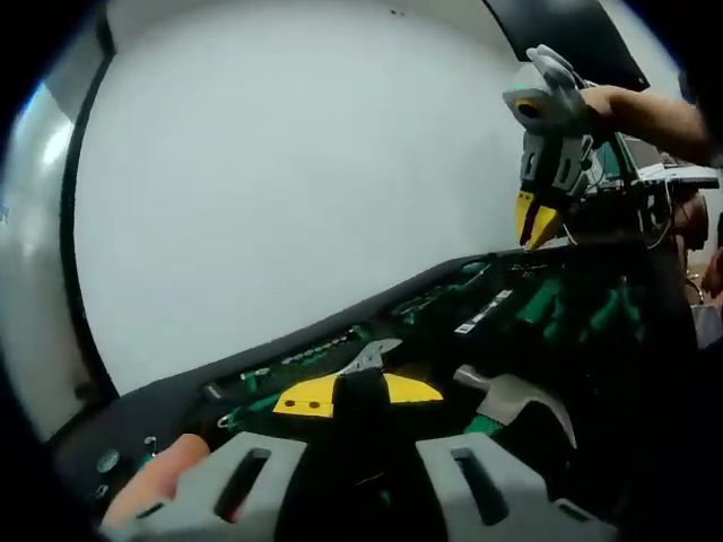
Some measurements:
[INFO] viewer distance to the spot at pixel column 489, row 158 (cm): 95.0
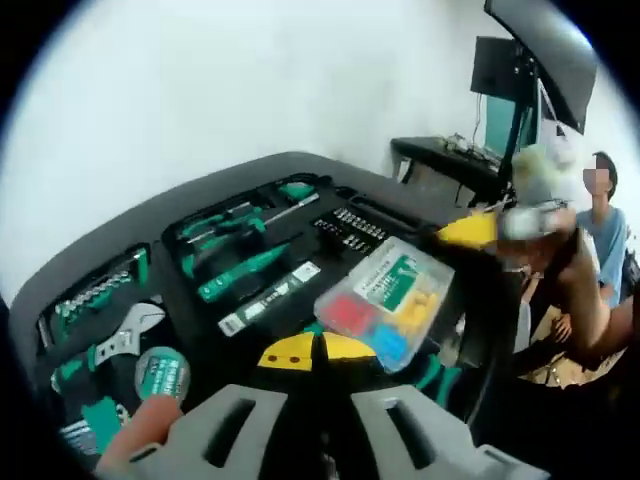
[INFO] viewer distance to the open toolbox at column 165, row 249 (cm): 20.1
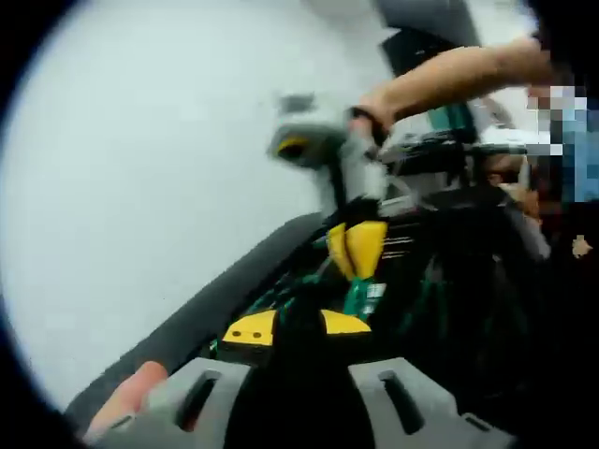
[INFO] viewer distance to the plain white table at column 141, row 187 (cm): 37.1
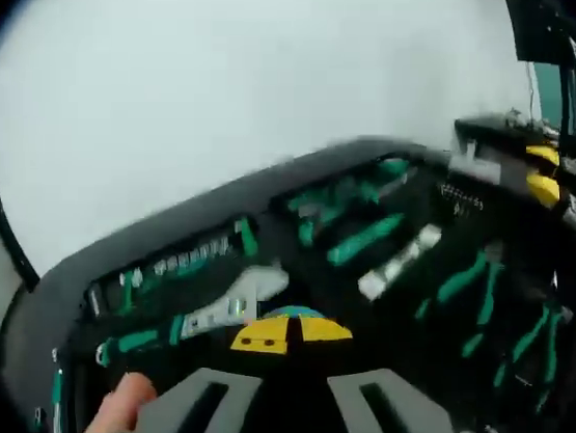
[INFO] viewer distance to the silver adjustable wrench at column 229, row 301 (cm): 16.3
